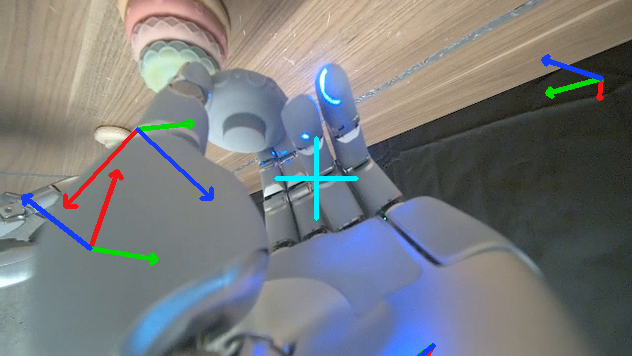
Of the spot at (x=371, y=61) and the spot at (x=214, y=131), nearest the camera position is the spot at (x=214, y=131).
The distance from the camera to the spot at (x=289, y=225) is 0.120 m.
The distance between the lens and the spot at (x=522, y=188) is 0.450 m.
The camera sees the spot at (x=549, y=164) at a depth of 0.430 m.
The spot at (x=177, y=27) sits 0.176 m from the camera.
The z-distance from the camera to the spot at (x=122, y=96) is 0.308 m.
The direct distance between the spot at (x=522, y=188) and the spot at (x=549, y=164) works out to 0.057 m.
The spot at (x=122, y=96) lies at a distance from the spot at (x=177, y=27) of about 0.204 m.
